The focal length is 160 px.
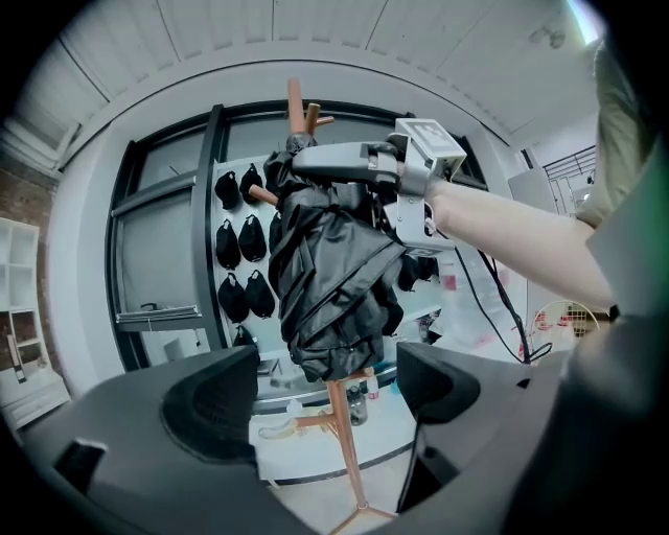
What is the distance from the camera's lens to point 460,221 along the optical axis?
0.442ft

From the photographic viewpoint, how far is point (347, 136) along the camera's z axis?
1.085 m

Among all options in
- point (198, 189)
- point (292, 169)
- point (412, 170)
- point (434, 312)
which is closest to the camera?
point (412, 170)

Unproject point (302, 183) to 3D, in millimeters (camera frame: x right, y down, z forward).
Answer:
(-31, -86, 148)

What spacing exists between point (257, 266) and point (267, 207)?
0.360 meters

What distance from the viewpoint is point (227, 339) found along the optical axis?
752 mm

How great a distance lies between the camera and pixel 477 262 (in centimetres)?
40.2

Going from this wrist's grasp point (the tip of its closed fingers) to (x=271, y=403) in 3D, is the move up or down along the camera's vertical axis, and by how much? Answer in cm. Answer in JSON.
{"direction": "down", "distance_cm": 79.6}

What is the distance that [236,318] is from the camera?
0.762m

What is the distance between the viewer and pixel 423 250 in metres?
0.145

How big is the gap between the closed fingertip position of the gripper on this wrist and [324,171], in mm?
153

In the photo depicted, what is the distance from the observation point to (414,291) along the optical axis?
1.035 m

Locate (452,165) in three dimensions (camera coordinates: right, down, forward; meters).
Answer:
(0.140, -0.121, 0.139)

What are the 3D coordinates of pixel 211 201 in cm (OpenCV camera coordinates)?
(-71.7, -39.7, 75.6)

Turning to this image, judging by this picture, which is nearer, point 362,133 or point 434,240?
point 434,240

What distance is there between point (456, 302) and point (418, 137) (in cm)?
56.2

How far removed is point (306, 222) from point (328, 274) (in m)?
0.054

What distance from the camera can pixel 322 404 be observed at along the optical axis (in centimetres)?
76.4

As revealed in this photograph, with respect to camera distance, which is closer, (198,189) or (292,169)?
(292,169)

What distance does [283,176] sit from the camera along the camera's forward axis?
0.150 m

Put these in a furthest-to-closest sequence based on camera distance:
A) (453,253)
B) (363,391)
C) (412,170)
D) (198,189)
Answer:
1. (363,391)
2. (198,189)
3. (453,253)
4. (412,170)

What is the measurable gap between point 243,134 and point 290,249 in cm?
146.0

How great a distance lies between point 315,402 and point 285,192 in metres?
1.101

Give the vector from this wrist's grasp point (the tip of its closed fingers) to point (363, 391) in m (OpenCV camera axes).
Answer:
(0.180, 0.716, 0.716)

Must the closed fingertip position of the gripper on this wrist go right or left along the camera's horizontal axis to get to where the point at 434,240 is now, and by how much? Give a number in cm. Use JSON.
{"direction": "right", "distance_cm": 8.8}

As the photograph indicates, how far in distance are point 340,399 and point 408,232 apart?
30.8 centimetres

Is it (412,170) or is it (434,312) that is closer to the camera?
(412,170)
